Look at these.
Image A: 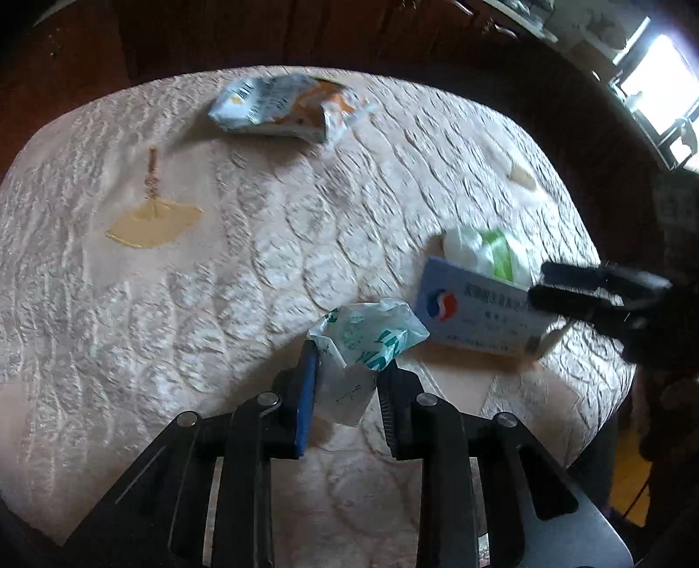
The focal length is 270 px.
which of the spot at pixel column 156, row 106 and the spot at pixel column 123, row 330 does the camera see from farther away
the spot at pixel column 156, row 106
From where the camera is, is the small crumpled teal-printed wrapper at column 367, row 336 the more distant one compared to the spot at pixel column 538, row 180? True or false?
false
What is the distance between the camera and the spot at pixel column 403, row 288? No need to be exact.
171 mm
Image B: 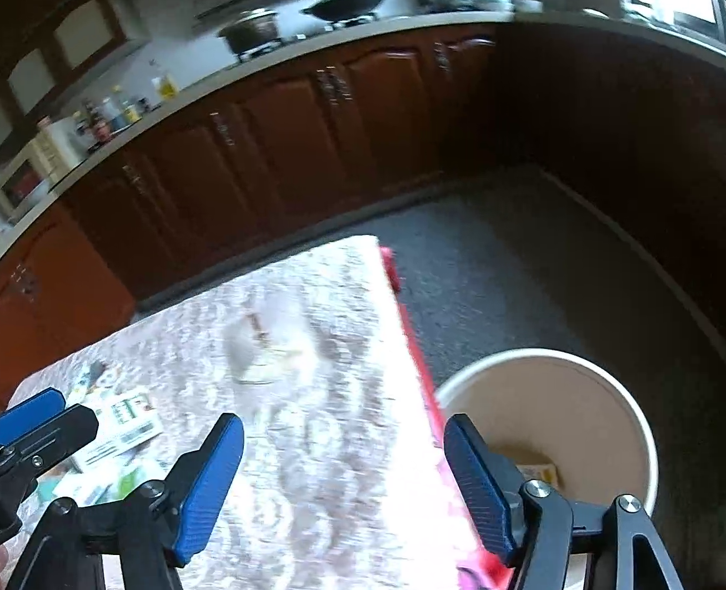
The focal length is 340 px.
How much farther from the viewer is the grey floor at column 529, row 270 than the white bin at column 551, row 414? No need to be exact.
674 mm
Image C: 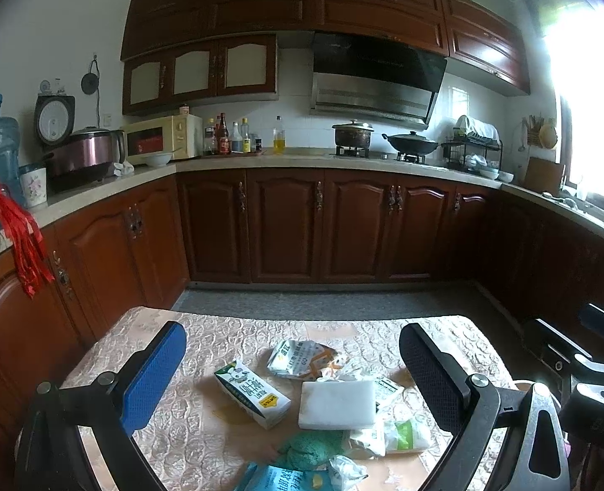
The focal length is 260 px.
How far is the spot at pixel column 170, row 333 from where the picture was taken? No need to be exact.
95 mm
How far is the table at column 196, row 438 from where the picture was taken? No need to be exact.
257 mm
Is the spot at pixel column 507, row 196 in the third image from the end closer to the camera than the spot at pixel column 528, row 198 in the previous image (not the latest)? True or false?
true
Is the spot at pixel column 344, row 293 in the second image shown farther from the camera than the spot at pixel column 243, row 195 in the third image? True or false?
false
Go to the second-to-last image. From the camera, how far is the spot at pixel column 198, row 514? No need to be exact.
64 mm
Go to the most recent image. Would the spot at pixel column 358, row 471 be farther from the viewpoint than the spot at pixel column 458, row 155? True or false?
false
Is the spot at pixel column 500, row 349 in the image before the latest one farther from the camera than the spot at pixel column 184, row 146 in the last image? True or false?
false
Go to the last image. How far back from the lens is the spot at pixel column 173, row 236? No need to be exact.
1243 mm
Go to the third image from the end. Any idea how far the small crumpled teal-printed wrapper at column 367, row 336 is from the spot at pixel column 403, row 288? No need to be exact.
68 mm
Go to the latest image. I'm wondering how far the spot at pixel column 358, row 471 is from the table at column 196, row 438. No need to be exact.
217 mm
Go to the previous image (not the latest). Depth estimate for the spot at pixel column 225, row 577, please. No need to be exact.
165 mm
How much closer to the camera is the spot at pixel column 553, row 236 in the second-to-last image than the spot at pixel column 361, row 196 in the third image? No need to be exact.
203 mm
